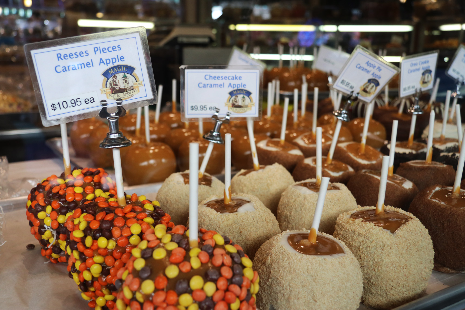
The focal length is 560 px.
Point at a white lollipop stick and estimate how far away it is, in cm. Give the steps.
Location: (193, 194)
Opposite edges: (193, 142), (193, 247)
Apparent size = 247 - 142 = 105 px
True size ~ 7.1 cm
Distance from the camera = focal length * true size / apparent size = 560 * 7.1 / 105 = 37.9 cm
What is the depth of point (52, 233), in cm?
48.1
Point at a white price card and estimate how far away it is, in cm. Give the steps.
Location: (90, 73)
Opposite edges: (33, 84), (151, 63)
Apparent size = sqrt((151 - 33)**2 + (84 - 63)**2) = 120 px
True size ~ 9.7 cm
Distance from the camera = focal length * true size / apparent size = 560 * 9.7 / 120 = 45.3 cm
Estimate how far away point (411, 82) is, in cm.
74.5
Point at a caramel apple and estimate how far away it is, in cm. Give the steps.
Location: (326, 170)
Opposite edges: (293, 168), (354, 172)
Apparent size = sqrt((354 - 293)**2 + (172 - 168)**2) = 61 px
True size ~ 6.7 cm
Distance from the camera = focal length * true size / apparent size = 560 * 6.7 / 61 = 61.5 cm
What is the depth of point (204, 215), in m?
0.481
